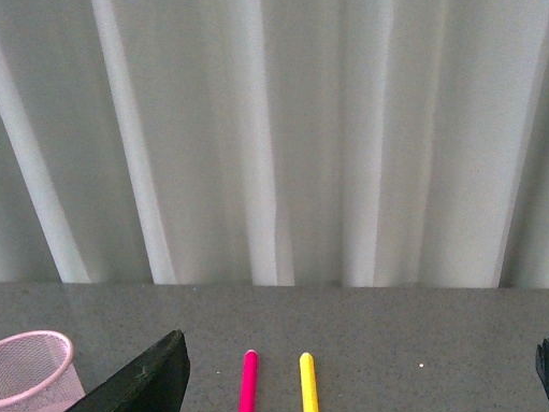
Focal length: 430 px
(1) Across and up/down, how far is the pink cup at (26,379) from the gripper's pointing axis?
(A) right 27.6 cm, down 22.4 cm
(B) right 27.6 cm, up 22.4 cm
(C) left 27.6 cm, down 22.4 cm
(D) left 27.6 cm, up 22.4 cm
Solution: C
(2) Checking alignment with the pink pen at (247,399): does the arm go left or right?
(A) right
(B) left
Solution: B
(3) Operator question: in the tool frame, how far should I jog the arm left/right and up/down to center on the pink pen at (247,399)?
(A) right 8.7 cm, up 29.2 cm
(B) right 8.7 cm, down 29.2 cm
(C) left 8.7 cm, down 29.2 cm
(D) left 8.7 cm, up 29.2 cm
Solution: C
